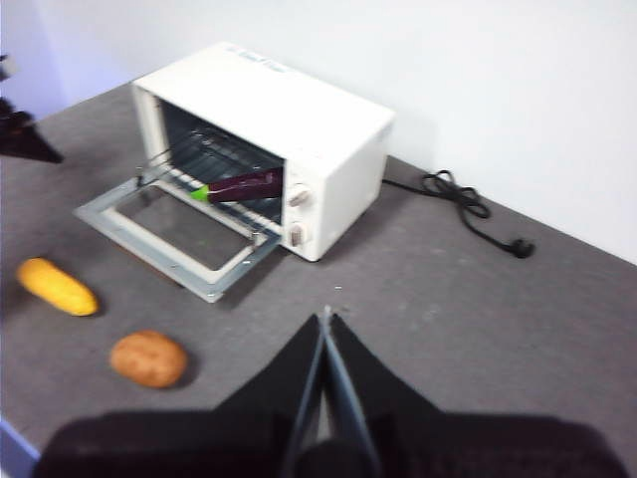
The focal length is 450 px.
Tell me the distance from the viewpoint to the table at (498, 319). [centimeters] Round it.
71
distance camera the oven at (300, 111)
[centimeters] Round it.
68
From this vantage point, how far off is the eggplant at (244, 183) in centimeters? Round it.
68
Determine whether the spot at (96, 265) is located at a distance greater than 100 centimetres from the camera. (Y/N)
N
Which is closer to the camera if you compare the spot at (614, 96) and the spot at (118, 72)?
spot at (614, 96)
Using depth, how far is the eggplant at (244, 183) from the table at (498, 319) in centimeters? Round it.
45
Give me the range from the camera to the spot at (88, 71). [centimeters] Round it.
140
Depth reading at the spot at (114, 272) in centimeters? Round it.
69
